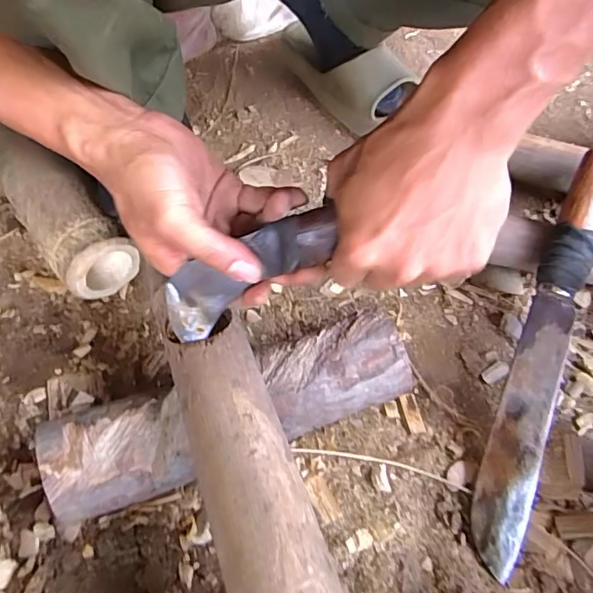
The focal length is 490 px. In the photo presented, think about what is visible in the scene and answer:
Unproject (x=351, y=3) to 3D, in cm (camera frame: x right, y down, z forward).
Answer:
(5.6, -29.9, 49.0)

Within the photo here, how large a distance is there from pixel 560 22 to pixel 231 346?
0.842ft

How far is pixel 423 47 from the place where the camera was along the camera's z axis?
2.101ft

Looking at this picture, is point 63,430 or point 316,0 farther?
point 316,0

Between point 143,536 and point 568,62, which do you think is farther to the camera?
point 143,536

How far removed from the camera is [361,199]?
0.250m

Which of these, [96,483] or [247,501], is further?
[96,483]

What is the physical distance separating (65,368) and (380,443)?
275mm

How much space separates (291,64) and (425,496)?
502mm

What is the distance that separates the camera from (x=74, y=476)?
1.125ft

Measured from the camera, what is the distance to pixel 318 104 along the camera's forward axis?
59.0 cm

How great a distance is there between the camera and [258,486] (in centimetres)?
28.3

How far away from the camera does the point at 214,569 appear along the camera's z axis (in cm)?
36.1

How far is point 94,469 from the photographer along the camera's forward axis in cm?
34.6

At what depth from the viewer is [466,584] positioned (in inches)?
13.57

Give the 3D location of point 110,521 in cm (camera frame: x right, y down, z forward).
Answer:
(-13.4, 16.1, 36.5)

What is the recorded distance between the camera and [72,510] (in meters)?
0.343

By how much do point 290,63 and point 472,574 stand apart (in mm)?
559

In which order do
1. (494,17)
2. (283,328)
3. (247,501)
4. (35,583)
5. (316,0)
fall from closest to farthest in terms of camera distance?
(494,17), (247,501), (35,583), (283,328), (316,0)

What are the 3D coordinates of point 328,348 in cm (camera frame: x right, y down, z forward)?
(2.5, 3.9, 38.2)

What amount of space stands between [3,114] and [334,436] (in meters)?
0.313

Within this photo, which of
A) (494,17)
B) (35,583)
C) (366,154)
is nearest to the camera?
(494,17)

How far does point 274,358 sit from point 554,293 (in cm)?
22.9
